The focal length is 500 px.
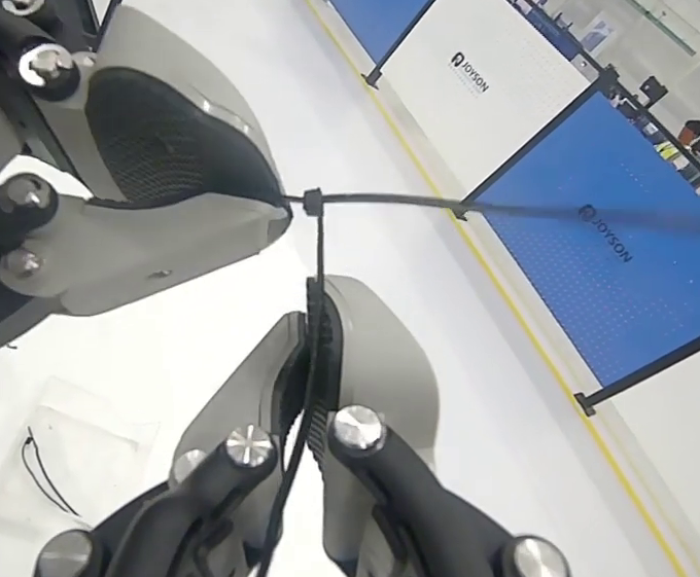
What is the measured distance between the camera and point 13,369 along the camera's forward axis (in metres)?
0.36

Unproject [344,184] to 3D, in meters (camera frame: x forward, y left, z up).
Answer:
(2.729, -0.017, 0.568)

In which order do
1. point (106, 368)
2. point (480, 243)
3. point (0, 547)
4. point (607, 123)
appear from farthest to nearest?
point (480, 243) → point (607, 123) → point (106, 368) → point (0, 547)

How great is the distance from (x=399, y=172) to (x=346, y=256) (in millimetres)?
1366

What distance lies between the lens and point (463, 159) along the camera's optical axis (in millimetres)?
3507

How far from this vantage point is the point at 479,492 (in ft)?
6.01

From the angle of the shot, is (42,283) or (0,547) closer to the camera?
(42,283)

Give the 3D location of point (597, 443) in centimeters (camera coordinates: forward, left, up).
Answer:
(271.7, -135.4, -83.1)

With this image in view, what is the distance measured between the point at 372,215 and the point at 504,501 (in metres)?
1.53

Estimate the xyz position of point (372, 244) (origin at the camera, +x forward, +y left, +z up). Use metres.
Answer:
(2.530, -0.156, 0.224)

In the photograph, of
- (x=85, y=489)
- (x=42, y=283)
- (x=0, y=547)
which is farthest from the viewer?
(x=85, y=489)

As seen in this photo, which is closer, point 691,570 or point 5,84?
point 5,84

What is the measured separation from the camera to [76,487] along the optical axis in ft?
1.13

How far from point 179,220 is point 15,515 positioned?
332 mm

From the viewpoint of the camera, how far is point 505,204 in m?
3.25

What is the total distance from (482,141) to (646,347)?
1.62m

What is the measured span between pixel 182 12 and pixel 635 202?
8.539ft

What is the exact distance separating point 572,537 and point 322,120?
2516mm

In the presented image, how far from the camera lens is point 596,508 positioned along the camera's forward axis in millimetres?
2288

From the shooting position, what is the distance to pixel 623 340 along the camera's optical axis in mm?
2737

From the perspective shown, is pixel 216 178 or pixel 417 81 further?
pixel 417 81

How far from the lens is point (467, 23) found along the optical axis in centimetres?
354.9

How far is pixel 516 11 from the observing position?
331.4 cm
